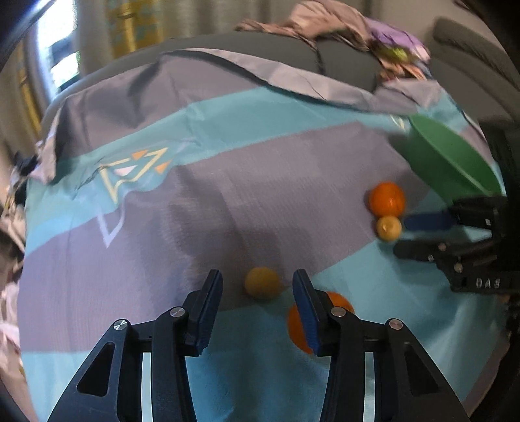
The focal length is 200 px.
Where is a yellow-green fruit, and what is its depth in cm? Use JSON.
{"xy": [262, 283], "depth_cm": 13.8}
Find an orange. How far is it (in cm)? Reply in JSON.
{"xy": [387, 197], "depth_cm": 17.3}
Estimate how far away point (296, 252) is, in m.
0.174
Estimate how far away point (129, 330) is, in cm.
6.1
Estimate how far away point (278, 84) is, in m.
0.368
